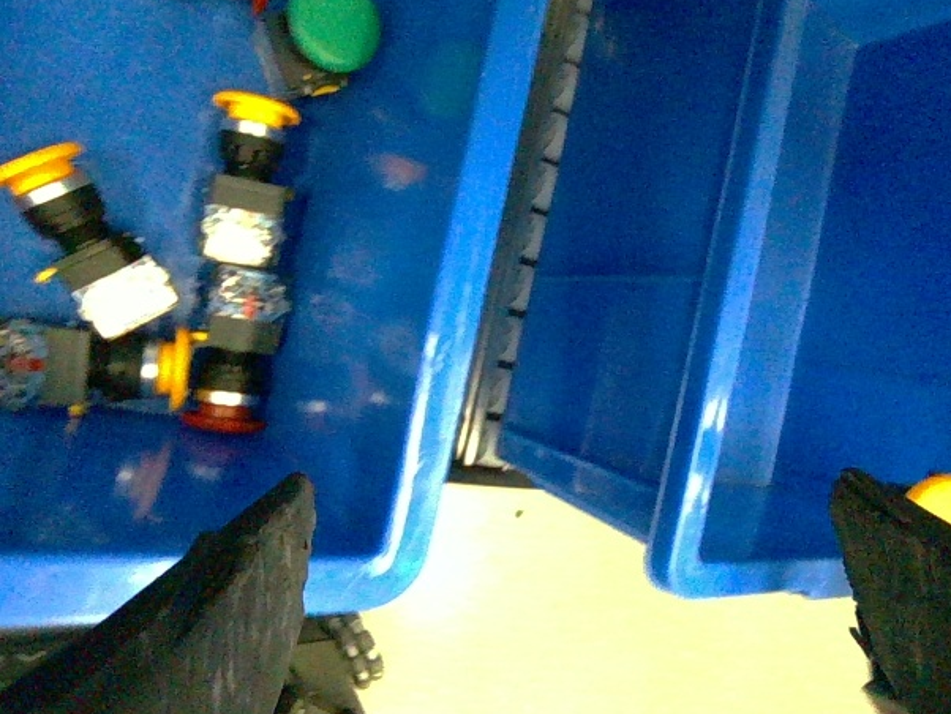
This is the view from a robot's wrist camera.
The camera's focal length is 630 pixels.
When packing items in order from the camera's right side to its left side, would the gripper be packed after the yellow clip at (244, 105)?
No
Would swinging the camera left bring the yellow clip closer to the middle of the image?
Yes
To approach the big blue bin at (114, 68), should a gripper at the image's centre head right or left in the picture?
Left
